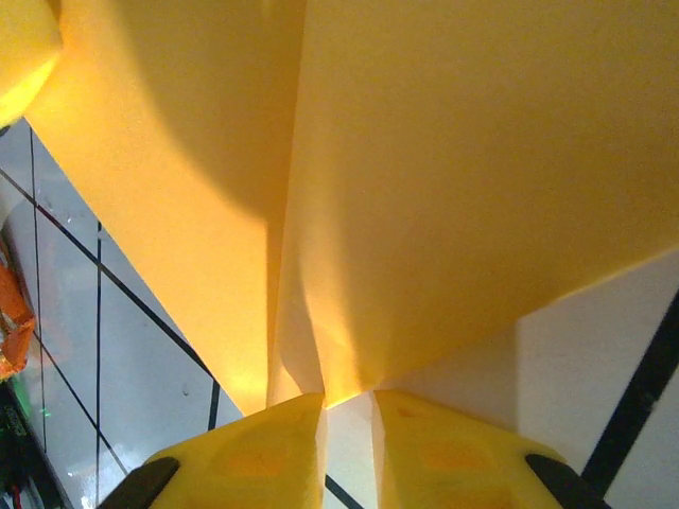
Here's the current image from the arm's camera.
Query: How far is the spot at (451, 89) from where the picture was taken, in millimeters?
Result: 71 mm
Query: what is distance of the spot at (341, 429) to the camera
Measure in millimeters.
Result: 104 mm
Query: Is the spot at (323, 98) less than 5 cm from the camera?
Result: No
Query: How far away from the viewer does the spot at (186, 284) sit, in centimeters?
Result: 13 cm
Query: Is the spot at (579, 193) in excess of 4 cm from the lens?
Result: Yes
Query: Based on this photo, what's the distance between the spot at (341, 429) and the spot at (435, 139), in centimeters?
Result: 7 cm
